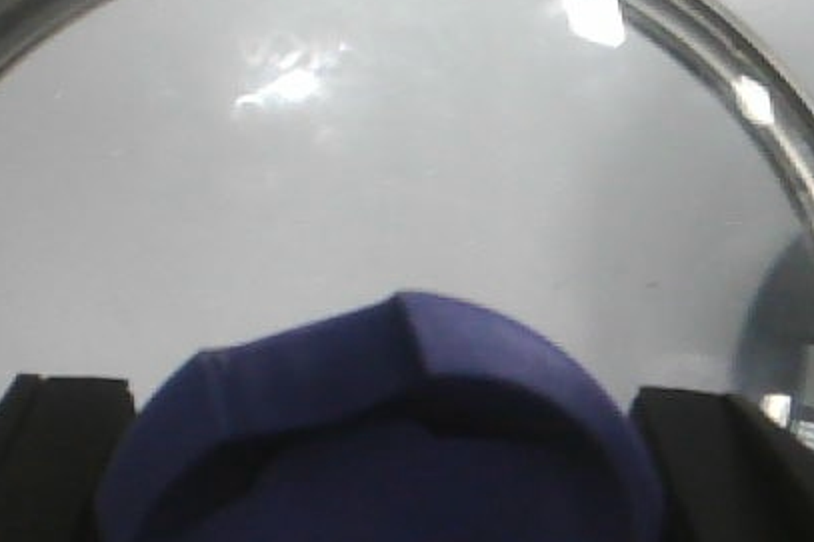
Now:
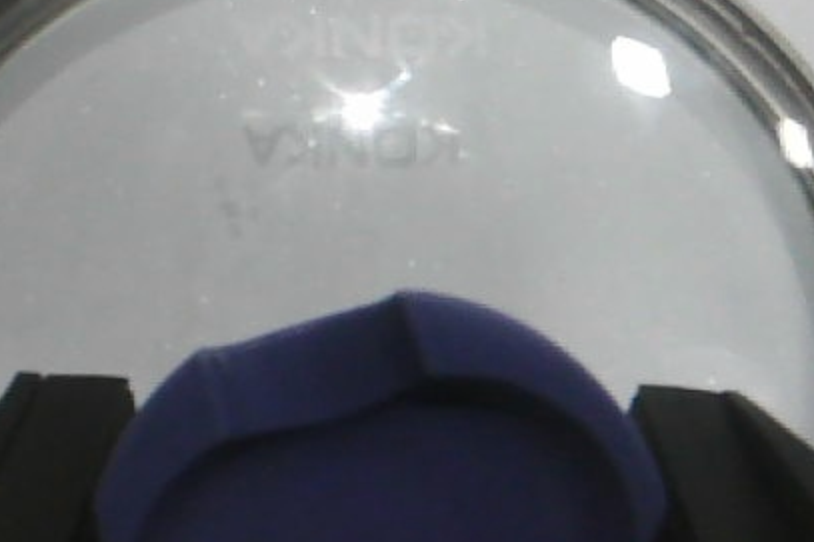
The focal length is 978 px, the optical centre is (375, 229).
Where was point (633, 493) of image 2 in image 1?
on the gripper
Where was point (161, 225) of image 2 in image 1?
[92, 322]
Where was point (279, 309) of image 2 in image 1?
[155, 360]
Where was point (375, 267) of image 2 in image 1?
[203, 334]
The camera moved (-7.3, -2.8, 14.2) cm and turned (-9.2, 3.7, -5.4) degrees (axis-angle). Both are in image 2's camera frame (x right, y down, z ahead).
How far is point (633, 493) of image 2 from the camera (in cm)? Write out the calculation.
Match in image 1: it moves with the camera, so can't triangulate
Estimated depth ~ 8.9 cm
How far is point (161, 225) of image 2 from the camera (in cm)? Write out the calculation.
Match in image 1: (92, 322)
Lens distortion: small
Corrected for the turn = (92, 322) rotated by (9.2, -3.7, 5.4) degrees = (22, 134)
Parallax in x = 22 - 161 = -139 px
Pixels from centre = 22 - 375 = -353 px
Depth = (focal length * move right - pixels from centre * move ahead) / parallax = (978 * (-7.3) - (-353) * 14.2) / (-139) = (-7139.4 - (-5012.6)) / (-139) = -2126.8 / (-139) = 15.3 cm
